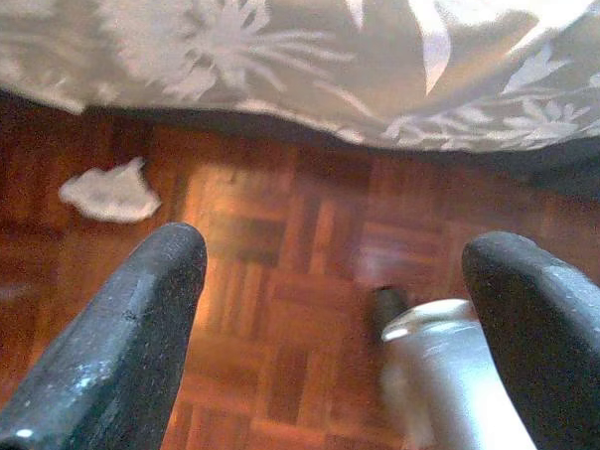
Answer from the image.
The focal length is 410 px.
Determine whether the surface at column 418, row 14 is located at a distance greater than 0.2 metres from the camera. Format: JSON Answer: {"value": true}
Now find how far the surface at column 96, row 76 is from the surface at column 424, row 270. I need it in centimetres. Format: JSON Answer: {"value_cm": 53.7}
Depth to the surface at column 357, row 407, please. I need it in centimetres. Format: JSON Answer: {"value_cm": 68.0}
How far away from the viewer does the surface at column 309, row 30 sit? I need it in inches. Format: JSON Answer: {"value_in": 11.1}
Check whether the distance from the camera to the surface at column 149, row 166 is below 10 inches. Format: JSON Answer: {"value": false}
